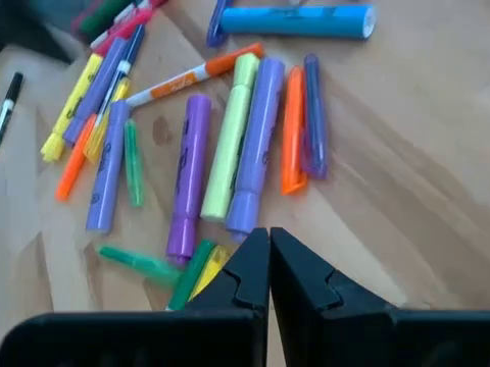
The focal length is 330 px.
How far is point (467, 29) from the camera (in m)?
0.178
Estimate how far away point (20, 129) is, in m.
0.411
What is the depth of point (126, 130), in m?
0.283
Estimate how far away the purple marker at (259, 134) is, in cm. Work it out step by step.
True span ~ 12.0 cm
Edge pixels: (237, 239), (275, 59)
Span in pixels = sqrt((275 - 237)**2 + (239 - 59)**2) = 184 px
Depth = focal length * true span / span in pixels = 330 * 12.0 / 184 = 21.5 cm
